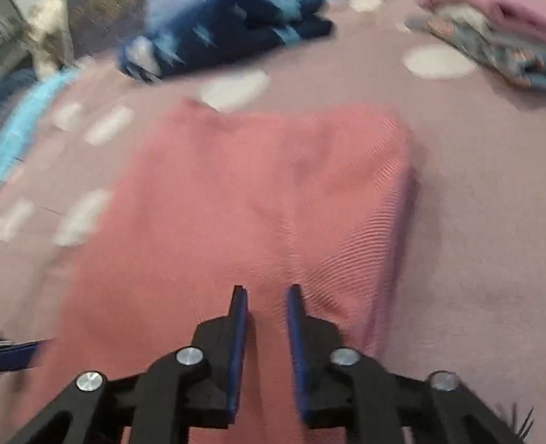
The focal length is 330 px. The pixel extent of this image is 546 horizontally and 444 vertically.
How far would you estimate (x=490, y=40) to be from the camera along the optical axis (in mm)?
166

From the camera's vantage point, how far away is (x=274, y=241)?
5.83 inches

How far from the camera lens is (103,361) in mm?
131

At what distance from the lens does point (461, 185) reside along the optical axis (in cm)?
15.3

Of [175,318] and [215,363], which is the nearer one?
[215,363]

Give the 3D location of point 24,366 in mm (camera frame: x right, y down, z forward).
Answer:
(-168, 101, 158)

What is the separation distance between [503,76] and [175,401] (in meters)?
0.28

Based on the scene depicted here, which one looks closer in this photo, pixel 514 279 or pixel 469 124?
pixel 514 279

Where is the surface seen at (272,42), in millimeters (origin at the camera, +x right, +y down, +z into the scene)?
(0, -213, 347)

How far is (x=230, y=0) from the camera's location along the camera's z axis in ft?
0.99

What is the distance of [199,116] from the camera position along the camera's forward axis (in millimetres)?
240

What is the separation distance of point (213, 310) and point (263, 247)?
0.119 feet

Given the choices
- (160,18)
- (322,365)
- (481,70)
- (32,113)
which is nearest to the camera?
(322,365)

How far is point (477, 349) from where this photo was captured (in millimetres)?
105

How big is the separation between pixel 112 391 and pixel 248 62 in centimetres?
36.5

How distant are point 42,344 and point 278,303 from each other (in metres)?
0.17

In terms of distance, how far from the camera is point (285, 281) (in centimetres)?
13.2

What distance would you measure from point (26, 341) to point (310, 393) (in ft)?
0.81

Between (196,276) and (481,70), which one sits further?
(481,70)

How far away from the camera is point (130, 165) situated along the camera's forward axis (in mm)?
214

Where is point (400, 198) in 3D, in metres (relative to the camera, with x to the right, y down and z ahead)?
(0.059, -0.011, 0.142)

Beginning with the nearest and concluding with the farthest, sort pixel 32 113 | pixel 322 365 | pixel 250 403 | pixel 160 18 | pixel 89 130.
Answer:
pixel 322 365 → pixel 250 403 → pixel 89 130 → pixel 32 113 → pixel 160 18

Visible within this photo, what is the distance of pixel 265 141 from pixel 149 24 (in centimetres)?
101.8
